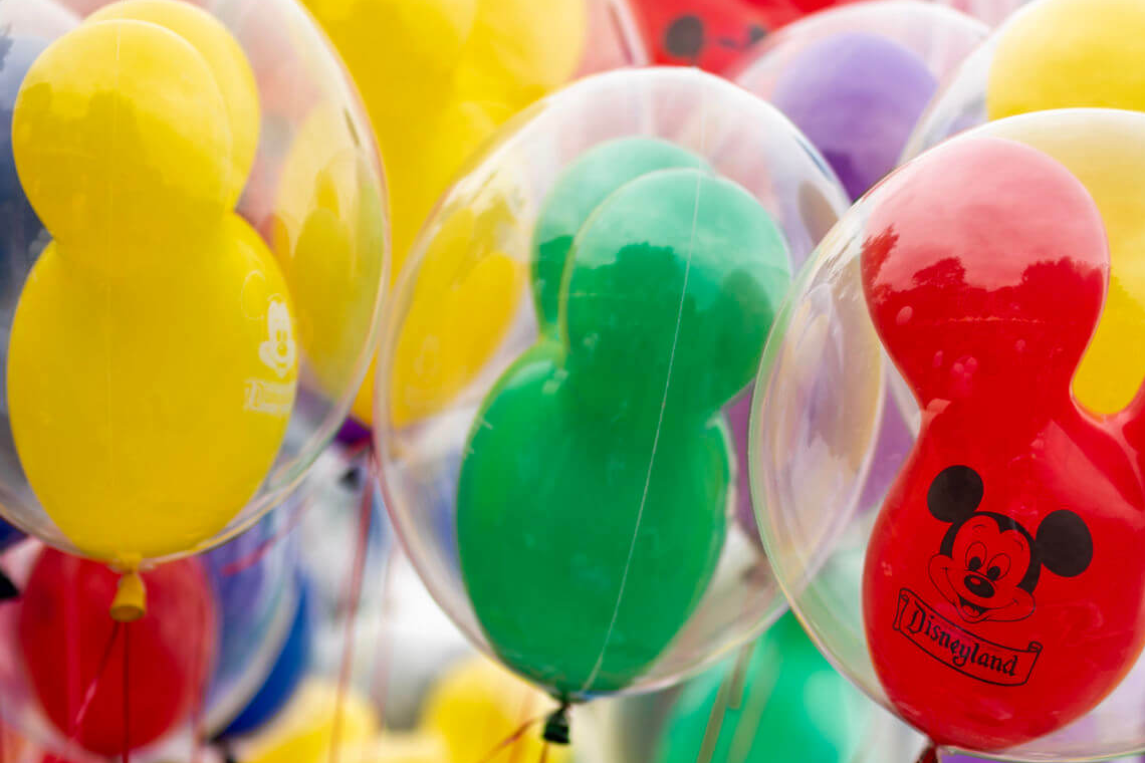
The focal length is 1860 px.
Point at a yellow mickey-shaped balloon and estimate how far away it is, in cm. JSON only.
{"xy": [145, 287], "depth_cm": 118.1}
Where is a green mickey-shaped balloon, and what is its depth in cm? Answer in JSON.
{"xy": [616, 418], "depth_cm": 122.2}
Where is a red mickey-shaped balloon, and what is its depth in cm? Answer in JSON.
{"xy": [1068, 478], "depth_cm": 103.9}
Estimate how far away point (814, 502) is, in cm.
114.0
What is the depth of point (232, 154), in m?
1.19
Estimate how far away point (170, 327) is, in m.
1.19
